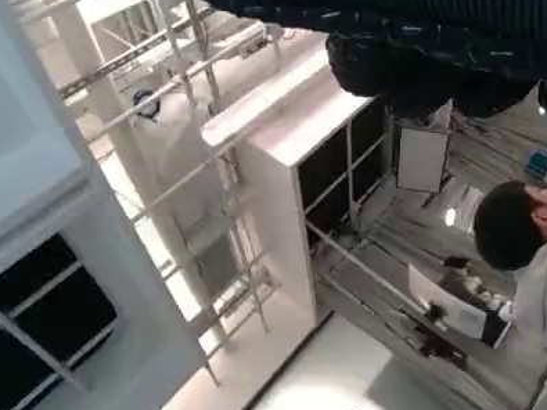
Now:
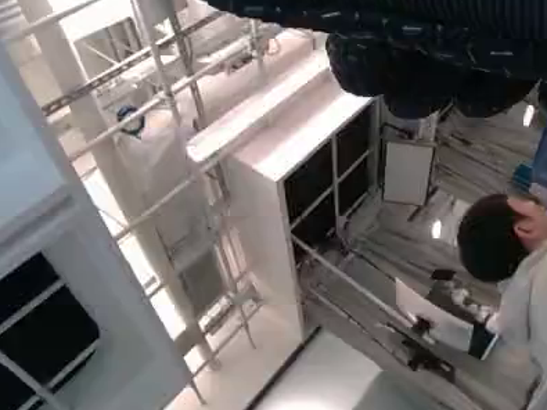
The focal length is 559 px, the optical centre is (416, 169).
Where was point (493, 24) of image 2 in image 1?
on the gripper
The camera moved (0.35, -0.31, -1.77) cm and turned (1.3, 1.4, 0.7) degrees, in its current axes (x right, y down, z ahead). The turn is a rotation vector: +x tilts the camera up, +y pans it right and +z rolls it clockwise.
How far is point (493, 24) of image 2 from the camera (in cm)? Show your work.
In image 1: it moves with the camera, so can't triangulate
Depth ≈ 6.6 cm
